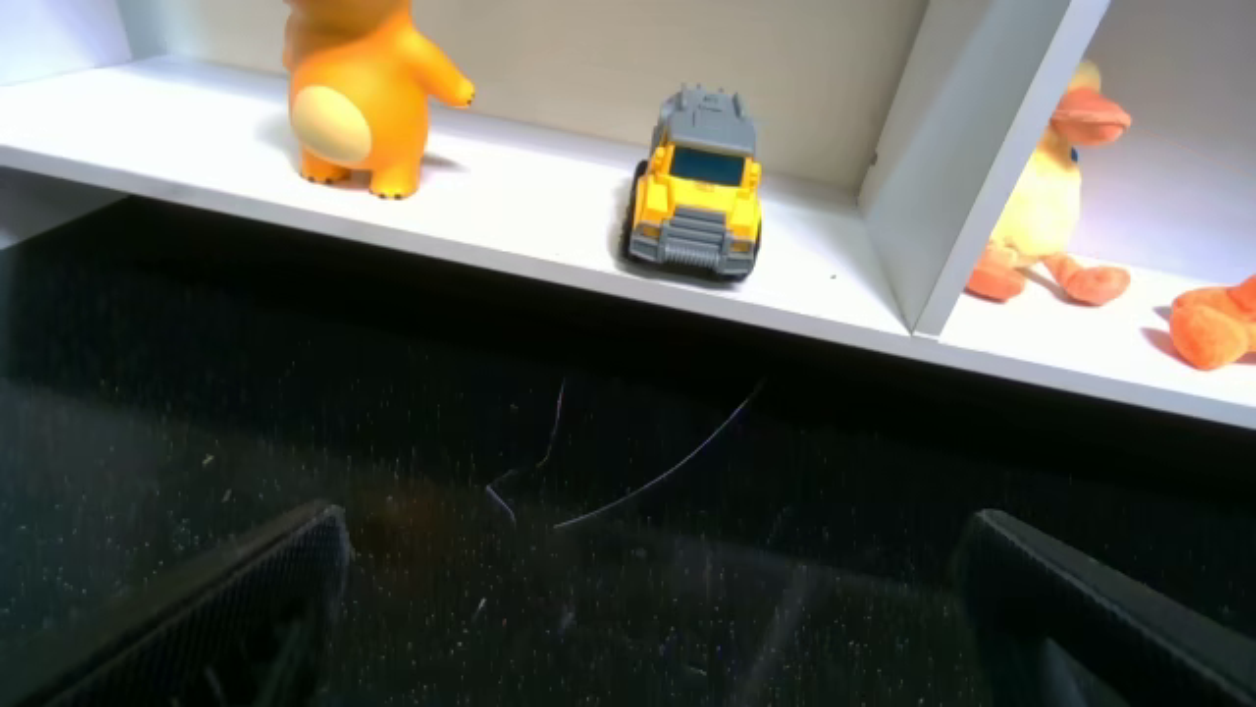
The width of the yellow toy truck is 5.5 centimetres.
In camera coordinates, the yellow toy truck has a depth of 28.3 centimetres.
